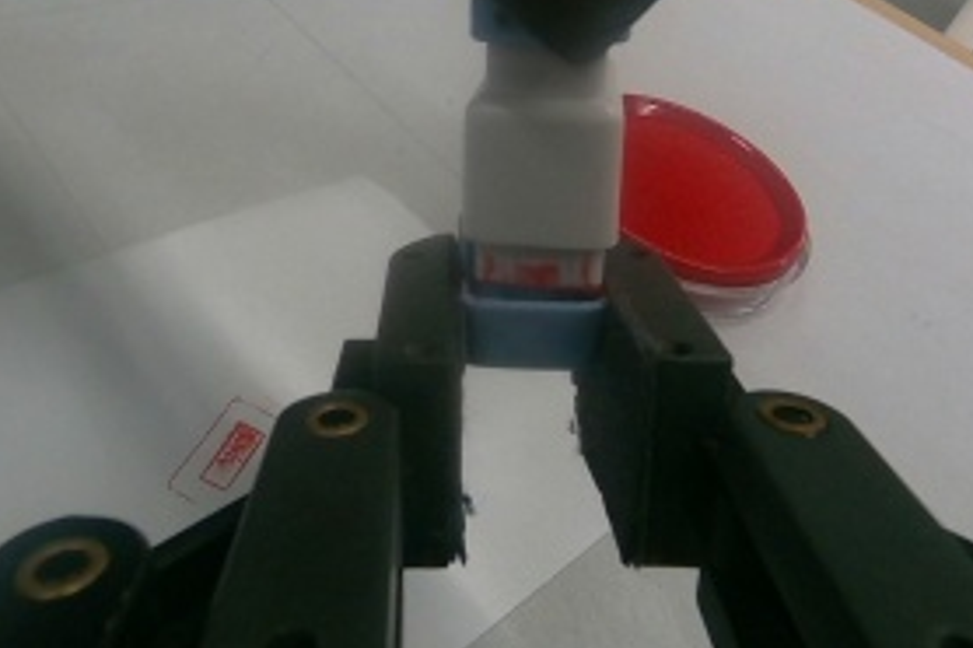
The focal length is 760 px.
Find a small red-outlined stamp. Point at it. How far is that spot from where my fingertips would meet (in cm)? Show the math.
Where the fingertips would meet: at (510, 313), depth: about 11.2 cm
Small red-outlined stamp: at (211, 474), depth: about 13.5 cm
Ahead = object depth - fingertip depth = 13.5 - 11.2 = 2.3 cm
Right of the fingertips: about -5.1 cm
Down from the fingertips: about 3.1 cm
Straight-line distance = sqrt(ahead^2 + right^2 + down^2) = sqrt(2.3^2 + (-5.1)^2 + 3.1^2) = 6.4 cm
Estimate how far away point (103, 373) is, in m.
0.14
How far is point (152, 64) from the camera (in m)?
0.21
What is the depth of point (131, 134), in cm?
18.9
